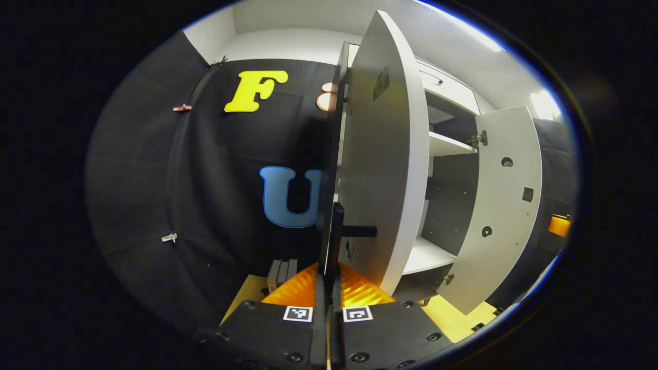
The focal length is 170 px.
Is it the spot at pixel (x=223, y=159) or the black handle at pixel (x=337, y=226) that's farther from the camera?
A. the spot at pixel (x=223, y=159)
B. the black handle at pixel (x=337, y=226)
A
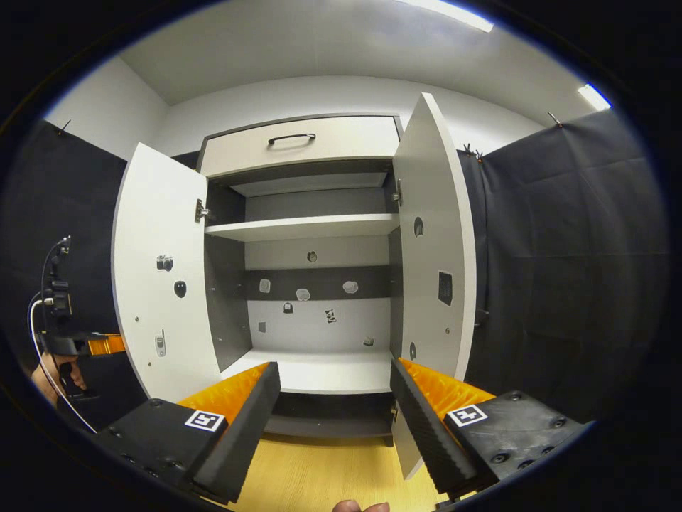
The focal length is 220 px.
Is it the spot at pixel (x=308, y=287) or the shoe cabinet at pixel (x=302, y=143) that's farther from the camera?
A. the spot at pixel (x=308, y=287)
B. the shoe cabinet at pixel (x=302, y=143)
A
